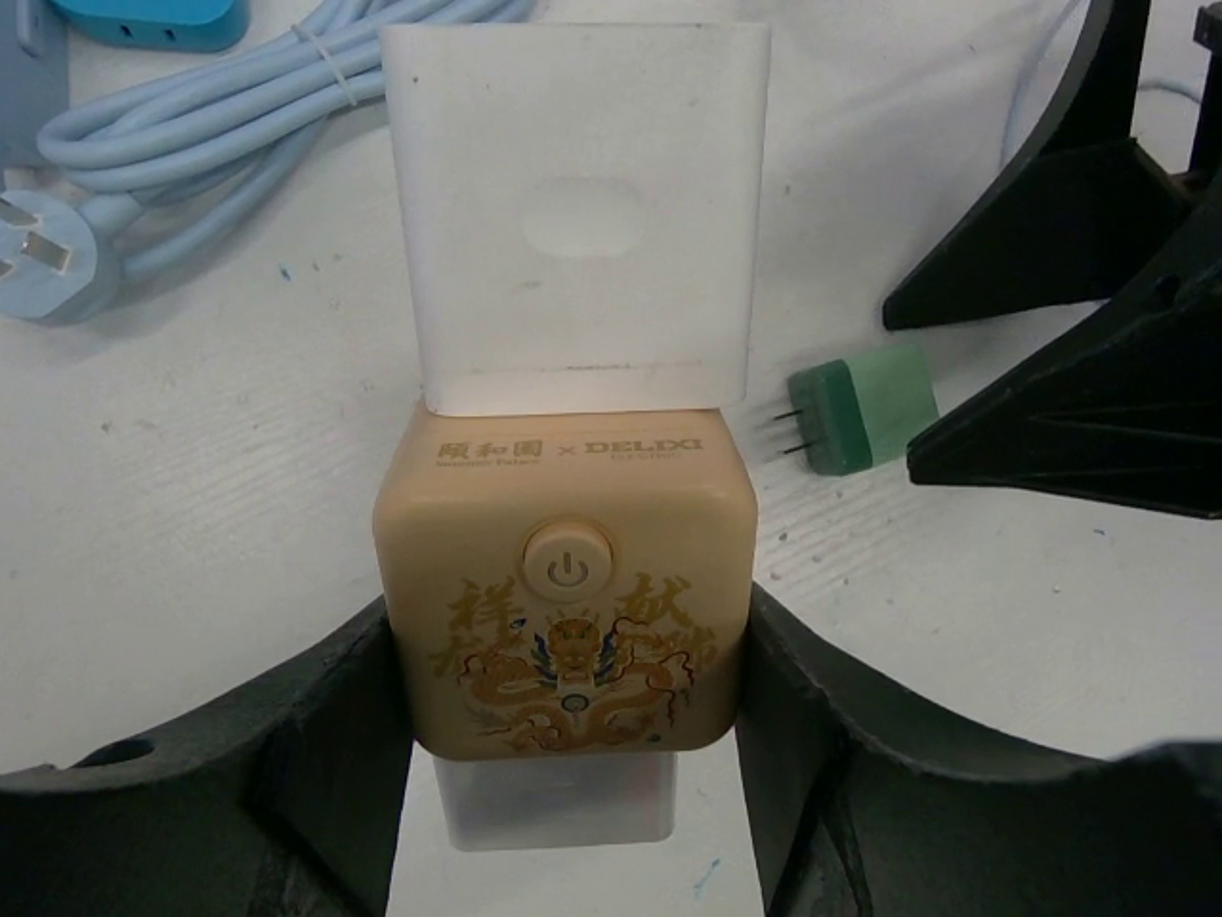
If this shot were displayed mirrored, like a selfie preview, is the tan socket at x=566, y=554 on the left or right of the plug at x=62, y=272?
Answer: left
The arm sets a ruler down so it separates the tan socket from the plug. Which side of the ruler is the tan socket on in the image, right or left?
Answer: right
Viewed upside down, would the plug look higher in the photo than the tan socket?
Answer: no
